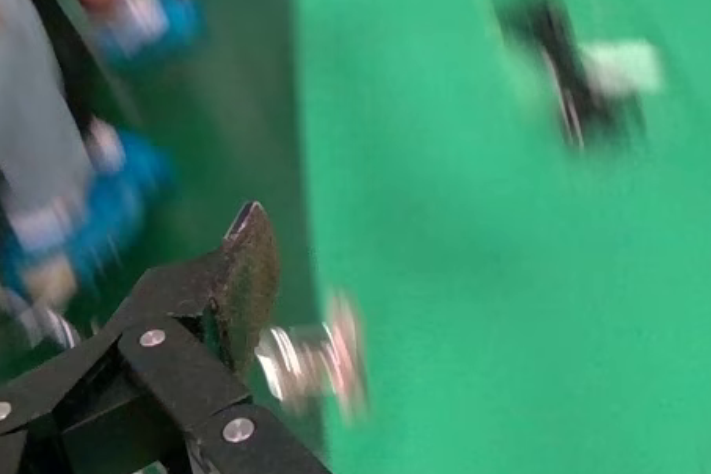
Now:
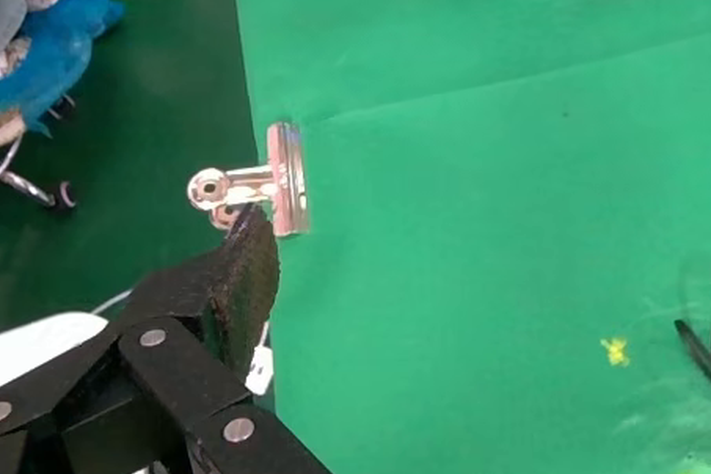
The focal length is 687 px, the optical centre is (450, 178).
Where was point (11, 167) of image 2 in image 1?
[48, 313]
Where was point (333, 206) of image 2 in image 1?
[385, 359]
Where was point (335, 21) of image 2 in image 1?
[390, 198]
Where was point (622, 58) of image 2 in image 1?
[639, 240]
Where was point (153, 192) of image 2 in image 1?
hidden
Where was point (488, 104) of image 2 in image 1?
[523, 276]
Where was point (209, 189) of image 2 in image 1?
[276, 342]
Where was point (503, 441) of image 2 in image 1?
out of view
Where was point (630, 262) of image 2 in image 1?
[651, 425]
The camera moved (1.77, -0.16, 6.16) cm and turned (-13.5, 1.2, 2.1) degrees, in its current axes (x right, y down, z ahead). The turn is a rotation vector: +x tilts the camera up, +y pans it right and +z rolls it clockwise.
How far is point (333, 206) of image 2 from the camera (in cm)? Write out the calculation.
Same point in image 1: (385, 359)
Lens distortion: small
Without the rotation = (385, 359) rotated by (13.5, -1.2, -2.1) degrees = (376, 196)
Shift in x = 376 - 333 = 43 px
Pixels from centre = 376 - 450 = -74 px
Depth = (focal length * move right - pixels from centre * move ahead) / shift = (687 * 1.77 - (-74) * 6.16) / 43 = (1215.99 - (-455.84)) / 43 = 1671.83 / 43 = 38.9 cm
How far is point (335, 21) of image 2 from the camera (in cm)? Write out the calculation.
Same point in image 1: (390, 198)
Lens distortion: small
Without the rotation = (390, 198) rotated by (13.5, -1.2, -2.1) degrees = (372, 37)
Shift in x = 372 - 335 = 37 px
Pixels from centre = 372 - 450 = -78 px
Depth = (focal length * move right - pixels from centre * move ahead) / shift = (687 * 1.77 - (-78) * 6.16) / 37 = (1215.99 - (-480.48)) / 37 = 1696.47 / 37 = 45.9 cm
